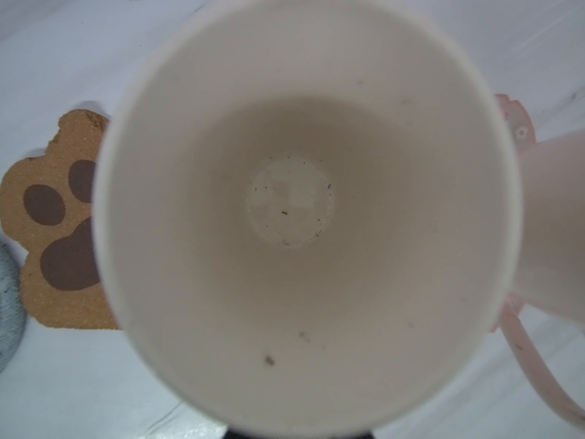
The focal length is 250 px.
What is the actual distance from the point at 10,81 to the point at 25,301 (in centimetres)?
12.3

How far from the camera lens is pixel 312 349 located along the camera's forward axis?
0.221 ft

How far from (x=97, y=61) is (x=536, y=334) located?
0.344 meters

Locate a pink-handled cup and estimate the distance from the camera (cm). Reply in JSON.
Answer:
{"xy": [579, 228], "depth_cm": 7.8}

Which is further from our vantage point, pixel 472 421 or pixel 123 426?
pixel 472 421

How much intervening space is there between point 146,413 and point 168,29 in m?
0.226

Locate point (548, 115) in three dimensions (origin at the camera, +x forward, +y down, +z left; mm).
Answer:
(174, -72, -188)

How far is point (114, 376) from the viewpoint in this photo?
15.6 cm

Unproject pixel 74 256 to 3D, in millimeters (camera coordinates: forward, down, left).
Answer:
(146, 20, 128)

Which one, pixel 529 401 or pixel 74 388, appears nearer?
pixel 74 388

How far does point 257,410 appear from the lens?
51 millimetres

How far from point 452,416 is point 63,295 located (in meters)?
0.264

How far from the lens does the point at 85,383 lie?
155 millimetres

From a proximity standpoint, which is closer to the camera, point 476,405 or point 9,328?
point 9,328

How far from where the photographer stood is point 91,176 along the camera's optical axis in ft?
0.477

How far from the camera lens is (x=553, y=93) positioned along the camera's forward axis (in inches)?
6.87

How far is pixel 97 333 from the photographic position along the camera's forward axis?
15.4 centimetres

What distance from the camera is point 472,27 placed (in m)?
0.168
